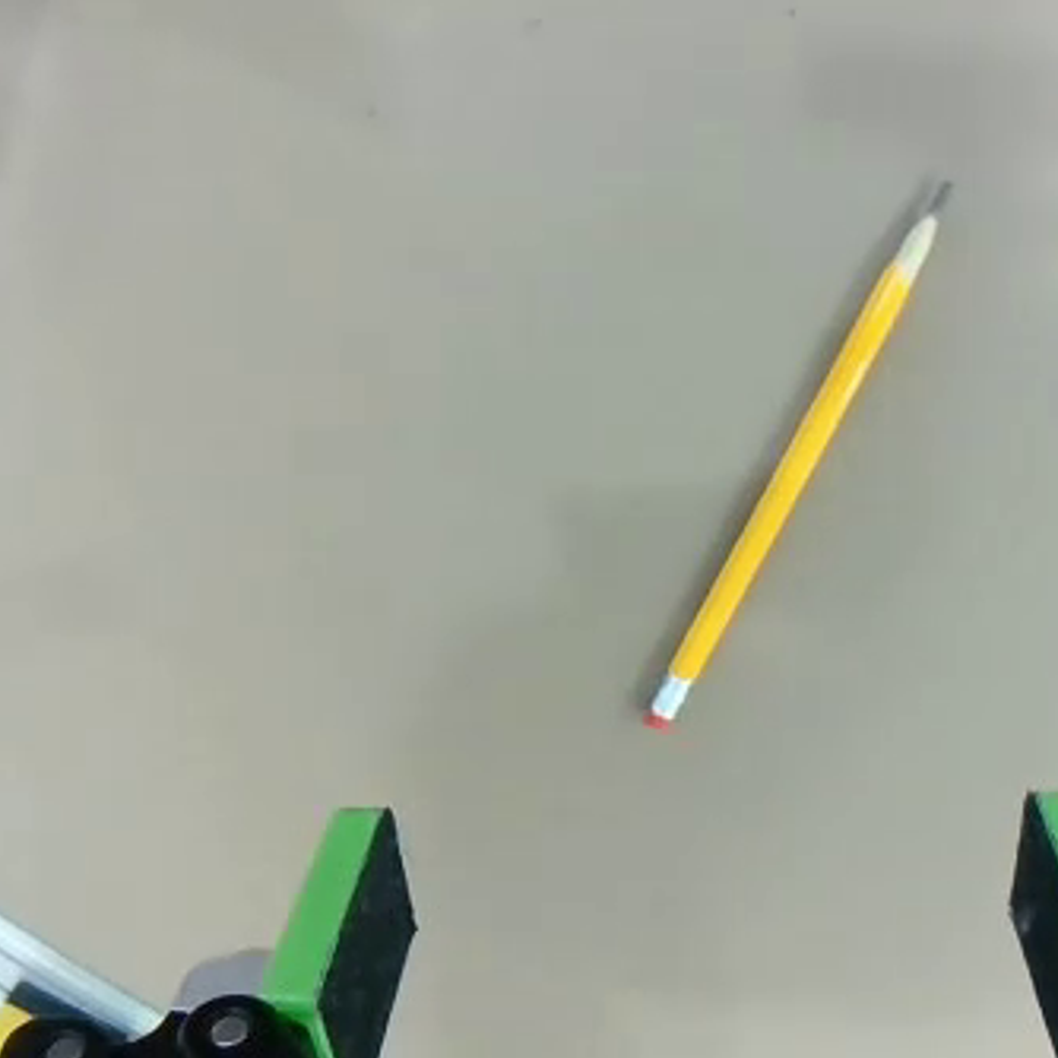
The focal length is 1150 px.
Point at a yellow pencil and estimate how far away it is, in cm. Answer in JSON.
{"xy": [879, 315], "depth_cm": 26.9}
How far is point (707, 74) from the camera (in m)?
0.253
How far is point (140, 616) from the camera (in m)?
0.300
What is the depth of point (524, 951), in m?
0.343
